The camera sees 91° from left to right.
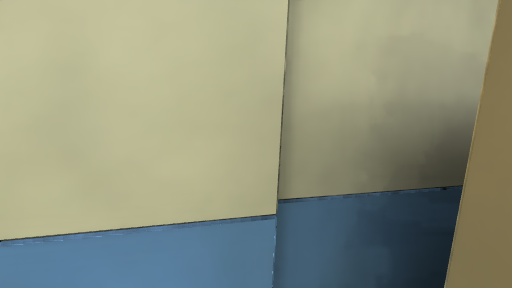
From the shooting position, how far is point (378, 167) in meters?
0.46

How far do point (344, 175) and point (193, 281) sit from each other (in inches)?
11.50

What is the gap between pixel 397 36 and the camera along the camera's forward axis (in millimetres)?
426

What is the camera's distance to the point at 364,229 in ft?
1.57

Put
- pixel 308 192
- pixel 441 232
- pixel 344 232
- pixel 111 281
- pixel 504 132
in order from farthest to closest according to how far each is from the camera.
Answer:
pixel 441 232 > pixel 344 232 > pixel 308 192 > pixel 111 281 > pixel 504 132

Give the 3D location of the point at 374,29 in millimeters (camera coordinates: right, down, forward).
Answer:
(192, -186, 411)

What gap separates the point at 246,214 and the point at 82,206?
19.6 centimetres

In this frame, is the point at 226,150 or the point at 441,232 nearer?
the point at 226,150

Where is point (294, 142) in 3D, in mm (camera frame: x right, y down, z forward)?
(62, -2, 406)

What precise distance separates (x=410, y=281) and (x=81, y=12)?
722 millimetres

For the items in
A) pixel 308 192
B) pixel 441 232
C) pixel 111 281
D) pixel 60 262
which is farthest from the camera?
pixel 441 232

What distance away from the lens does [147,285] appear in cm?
32.7

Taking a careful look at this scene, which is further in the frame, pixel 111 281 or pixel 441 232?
pixel 441 232

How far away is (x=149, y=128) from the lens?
0.29m

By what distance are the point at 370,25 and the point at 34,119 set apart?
1.538 feet

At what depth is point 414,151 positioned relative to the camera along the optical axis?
1.577ft

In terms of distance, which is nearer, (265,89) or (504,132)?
(504,132)

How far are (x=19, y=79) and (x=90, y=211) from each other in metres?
0.15

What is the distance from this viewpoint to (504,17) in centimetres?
20.6

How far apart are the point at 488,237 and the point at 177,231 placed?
32.1 cm

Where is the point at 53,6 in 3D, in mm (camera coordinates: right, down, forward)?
(-200, -136, 250)

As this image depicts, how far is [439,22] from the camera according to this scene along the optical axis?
445mm

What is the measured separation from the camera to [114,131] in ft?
0.93
